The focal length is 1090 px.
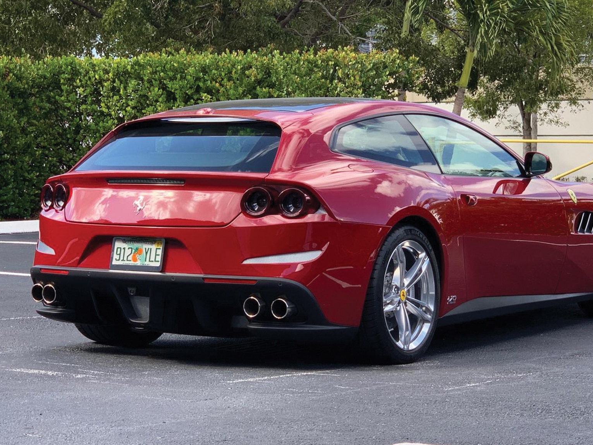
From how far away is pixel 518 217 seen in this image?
275 inches

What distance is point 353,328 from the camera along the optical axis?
577 cm

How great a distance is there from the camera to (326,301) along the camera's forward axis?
5.62m

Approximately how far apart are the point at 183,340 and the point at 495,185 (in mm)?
2248

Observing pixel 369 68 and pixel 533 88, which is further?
pixel 533 88

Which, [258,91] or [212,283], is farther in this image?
[258,91]

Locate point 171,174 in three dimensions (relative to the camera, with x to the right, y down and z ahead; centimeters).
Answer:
(-66, -25, 582)

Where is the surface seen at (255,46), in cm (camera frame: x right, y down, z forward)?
(-107, -457, 2842)

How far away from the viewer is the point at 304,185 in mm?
5583

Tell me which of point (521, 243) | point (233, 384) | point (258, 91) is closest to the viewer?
point (233, 384)

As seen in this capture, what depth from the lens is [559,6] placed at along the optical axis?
2454cm

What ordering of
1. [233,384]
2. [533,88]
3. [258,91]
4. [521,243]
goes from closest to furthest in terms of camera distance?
1. [233,384]
2. [521,243]
3. [258,91]
4. [533,88]

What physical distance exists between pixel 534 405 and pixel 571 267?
2796 mm

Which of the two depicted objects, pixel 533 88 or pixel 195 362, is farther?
pixel 533 88

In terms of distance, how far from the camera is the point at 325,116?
245 inches

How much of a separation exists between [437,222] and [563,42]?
19492 mm

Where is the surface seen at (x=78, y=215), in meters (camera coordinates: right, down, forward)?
(-1.20, -0.04, 6.09)

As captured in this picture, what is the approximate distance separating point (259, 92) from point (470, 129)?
1212 cm

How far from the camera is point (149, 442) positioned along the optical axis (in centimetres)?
428

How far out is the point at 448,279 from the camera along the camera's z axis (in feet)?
20.9

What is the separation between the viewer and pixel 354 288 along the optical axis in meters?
5.72

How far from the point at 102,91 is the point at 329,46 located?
11735 mm

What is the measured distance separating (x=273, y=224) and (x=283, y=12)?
24436 mm
